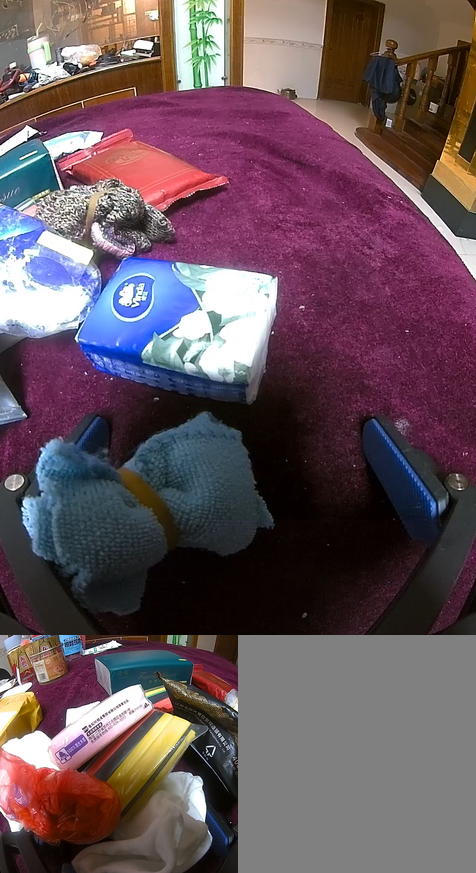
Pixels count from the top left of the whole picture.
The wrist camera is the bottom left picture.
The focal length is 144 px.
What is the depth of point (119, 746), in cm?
8.4
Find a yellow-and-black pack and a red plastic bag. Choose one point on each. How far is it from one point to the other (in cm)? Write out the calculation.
Yellow-and-black pack: at (149, 750), depth ≈ 8.0 cm
Red plastic bag: at (54, 804), depth ≈ 5.5 cm
Difference across the image ≈ 5.2 cm
Depth difference = 8.0 - 5.5 = 2.5 cm
Total distance = √(difference across the image² + depth difference²) = √(5.2² + 2.5²) = 5.8 cm
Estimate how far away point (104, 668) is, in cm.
16.5
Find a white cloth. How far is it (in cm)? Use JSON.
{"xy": [159, 832], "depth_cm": 6.1}
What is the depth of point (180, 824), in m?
0.062
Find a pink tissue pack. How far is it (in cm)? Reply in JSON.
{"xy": [103, 727], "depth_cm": 8.3}
